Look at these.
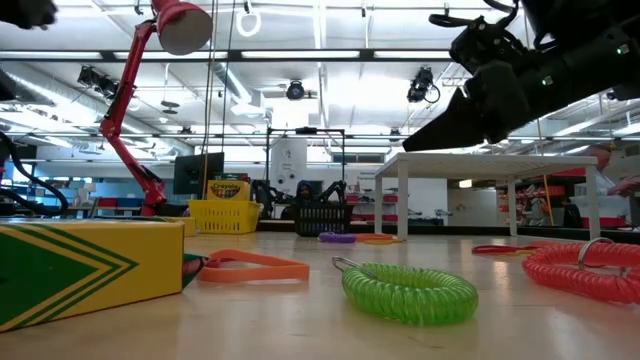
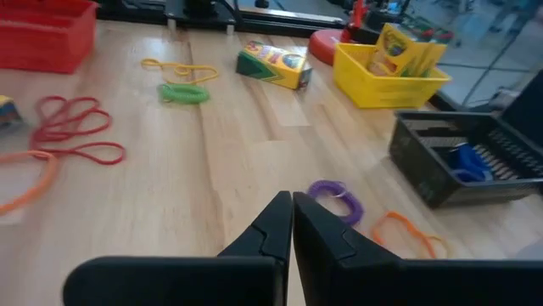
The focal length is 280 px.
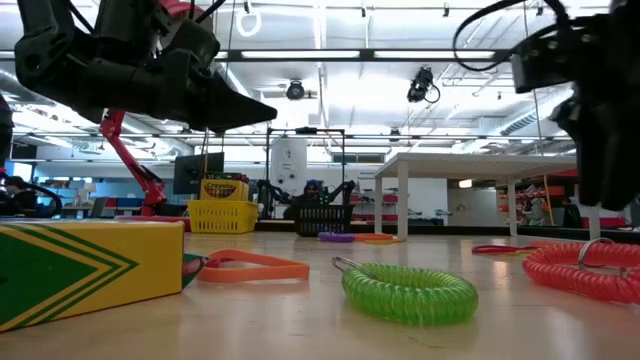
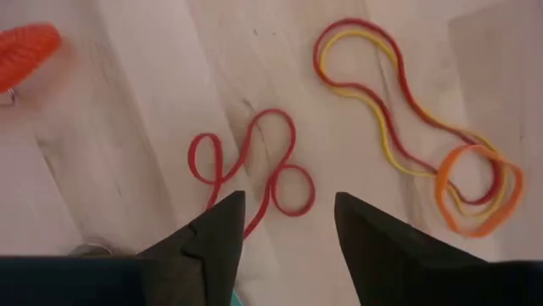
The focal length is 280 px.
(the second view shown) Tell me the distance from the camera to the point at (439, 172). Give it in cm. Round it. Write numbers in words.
Twenty-six centimetres.
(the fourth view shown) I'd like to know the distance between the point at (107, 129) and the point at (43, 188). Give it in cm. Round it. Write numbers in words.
Four centimetres.
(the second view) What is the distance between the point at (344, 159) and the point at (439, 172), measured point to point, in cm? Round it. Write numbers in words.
Nine centimetres.
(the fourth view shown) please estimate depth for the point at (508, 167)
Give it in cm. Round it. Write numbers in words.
Seventeen centimetres.
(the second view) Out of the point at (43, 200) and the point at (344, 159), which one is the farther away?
The point at (344, 159).
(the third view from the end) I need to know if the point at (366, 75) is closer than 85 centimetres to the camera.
Yes.
